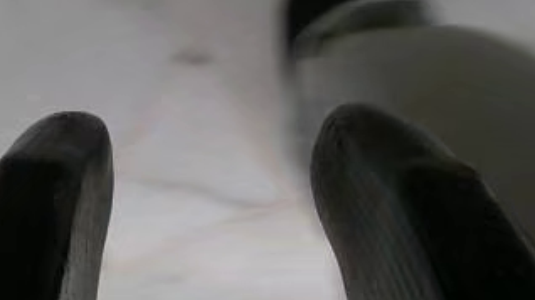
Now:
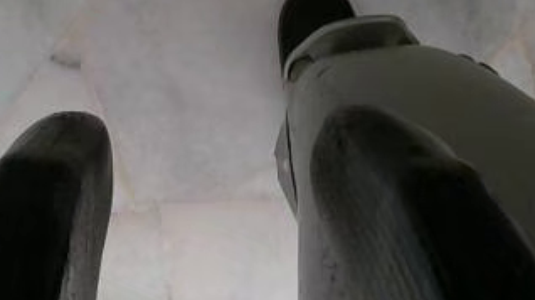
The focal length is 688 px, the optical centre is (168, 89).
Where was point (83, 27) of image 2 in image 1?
[203, 22]
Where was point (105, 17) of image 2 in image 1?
[225, 8]
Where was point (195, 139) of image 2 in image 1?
hidden
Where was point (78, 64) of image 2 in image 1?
[203, 61]
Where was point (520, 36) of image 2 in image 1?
out of view
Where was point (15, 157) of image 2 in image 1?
on the gripper
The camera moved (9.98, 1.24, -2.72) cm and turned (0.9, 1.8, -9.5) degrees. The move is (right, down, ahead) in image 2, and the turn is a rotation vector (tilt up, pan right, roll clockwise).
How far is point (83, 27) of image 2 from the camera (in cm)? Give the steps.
In image 1: (203, 22)
Lens distortion: small
Corrected for the turn = (203, 22) rotated by (-0.9, -1.8, 9.5) degrees = (191, 38)
Parallax in x = 191 - 83 = 108 px
Pixels from centre = 191 - 168 = 23 px
Depth = (focal length × move right - pixels from centre × move ahead) / parallax = (688 × 9.98 - 23 × (-2.72)) / 108 = (6866.24 - (-62.56)) / 108 = 6928.8 / 108 = 64.2 cm
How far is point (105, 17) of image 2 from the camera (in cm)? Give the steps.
In image 1: (225, 8)
Lens distortion: small
Corrected for the turn = (225, 8) rotated by (-0.9, -1.8, 9.5) degrees = (215, 28)
Parallax in x = 215 - 105 = 110 px
Pixels from centre = 215 - 168 = 47 px
Depth = (focal length × move right - pixels from centre × move ahead) / parallax = (688 × 9.98 - 47 × (-2.72)) / 110 = (6866.24 - (-127.84)) / 110 = 6994.08 / 110 = 63.6 cm
